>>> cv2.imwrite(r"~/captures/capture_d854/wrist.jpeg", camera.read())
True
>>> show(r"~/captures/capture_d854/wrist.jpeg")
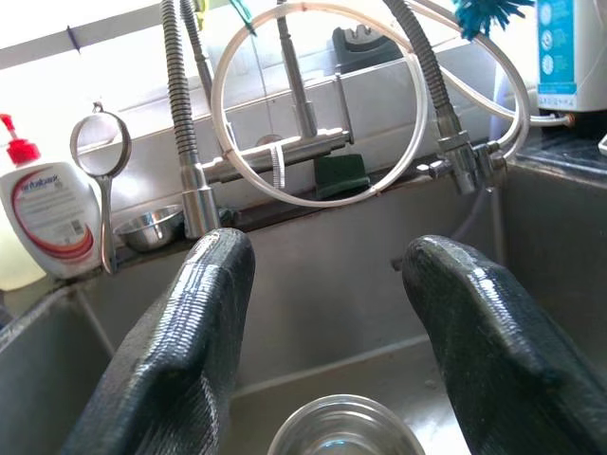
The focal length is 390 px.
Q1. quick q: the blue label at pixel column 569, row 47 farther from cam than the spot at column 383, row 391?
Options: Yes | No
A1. No

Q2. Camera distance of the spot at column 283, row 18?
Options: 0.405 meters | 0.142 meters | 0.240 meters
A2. 0.405 meters

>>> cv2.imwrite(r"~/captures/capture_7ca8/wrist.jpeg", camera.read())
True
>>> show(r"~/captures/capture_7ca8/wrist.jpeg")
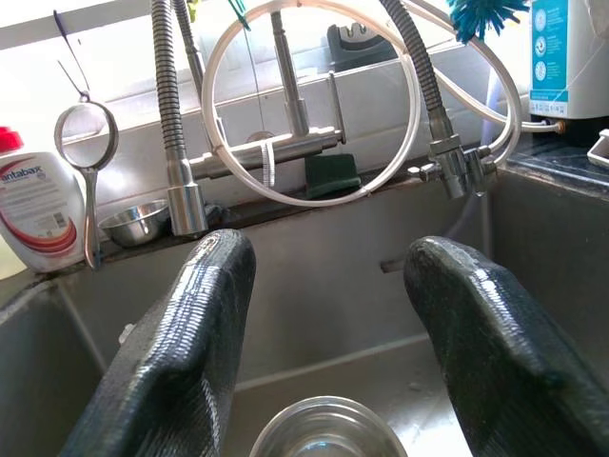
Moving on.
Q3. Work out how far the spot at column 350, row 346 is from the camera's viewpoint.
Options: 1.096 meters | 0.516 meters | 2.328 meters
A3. 0.516 meters

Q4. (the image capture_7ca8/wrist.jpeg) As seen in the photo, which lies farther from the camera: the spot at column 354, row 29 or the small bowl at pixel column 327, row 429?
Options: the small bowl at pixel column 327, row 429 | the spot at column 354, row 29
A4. the spot at column 354, row 29

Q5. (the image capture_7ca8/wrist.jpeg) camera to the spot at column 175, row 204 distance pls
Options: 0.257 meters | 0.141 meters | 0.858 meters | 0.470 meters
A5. 0.257 meters

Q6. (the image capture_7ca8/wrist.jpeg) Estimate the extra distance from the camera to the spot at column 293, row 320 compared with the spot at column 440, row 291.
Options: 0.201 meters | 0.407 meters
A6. 0.407 meters

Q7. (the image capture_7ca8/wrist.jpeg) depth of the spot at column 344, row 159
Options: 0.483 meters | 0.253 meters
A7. 0.483 meters

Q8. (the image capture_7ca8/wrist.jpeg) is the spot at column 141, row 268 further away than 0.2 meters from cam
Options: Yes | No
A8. Yes

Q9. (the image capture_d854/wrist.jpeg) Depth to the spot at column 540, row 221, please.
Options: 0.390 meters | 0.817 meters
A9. 0.390 meters

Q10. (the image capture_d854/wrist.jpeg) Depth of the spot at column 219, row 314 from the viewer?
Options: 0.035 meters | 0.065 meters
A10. 0.065 meters

